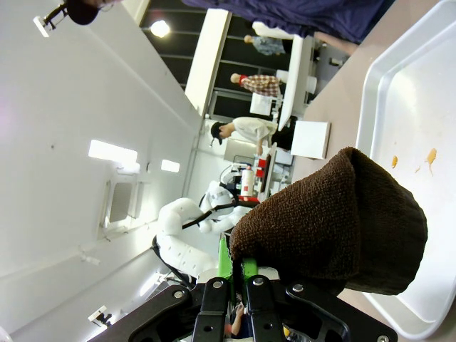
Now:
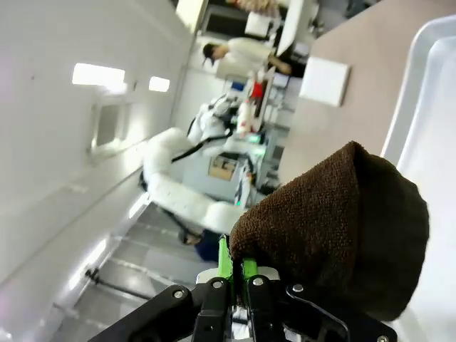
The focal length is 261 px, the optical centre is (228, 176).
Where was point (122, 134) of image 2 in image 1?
[135, 212]
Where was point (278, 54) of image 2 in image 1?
[279, 129]
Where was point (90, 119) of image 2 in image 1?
[104, 194]
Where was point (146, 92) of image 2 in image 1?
[158, 173]
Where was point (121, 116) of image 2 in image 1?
[134, 194]
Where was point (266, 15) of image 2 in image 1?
[268, 94]
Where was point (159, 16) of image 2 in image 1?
[168, 98]
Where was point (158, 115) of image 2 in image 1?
[169, 195]
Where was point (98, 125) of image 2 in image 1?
[112, 201]
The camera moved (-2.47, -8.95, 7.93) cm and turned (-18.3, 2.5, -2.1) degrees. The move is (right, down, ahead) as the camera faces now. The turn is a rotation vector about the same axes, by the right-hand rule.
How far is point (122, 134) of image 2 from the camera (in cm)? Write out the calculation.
In image 1: (135, 212)
Lens distortion: too large to triangulate
Depth ≈ 343.2 cm
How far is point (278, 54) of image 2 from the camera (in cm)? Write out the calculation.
In image 1: (279, 129)
Lens distortion: too large to triangulate
Depth ≈ 203.8 cm
